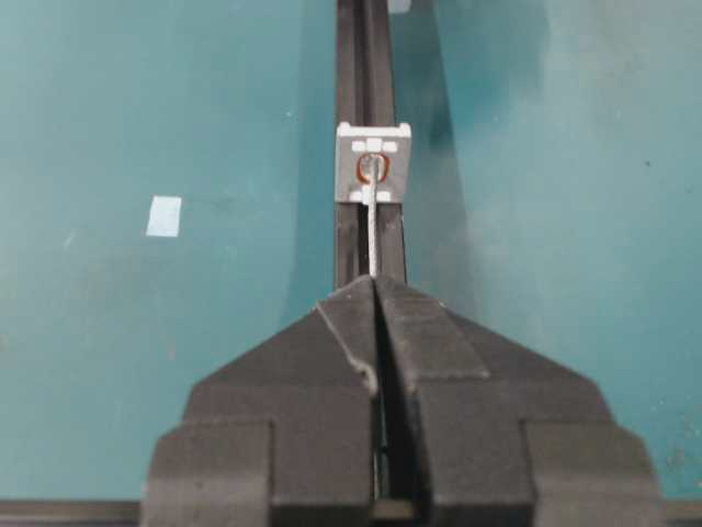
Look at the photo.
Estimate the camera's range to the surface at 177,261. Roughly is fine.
Estimated at 9 in.
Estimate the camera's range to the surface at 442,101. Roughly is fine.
Estimated at 12 in.
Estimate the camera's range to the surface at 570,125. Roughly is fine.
Estimated at 11 in.
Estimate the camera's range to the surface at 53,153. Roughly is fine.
Estimated at 11 in.
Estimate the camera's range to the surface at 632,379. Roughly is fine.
Estimated at 9 in.
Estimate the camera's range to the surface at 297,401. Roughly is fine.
Estimated at 3 in.
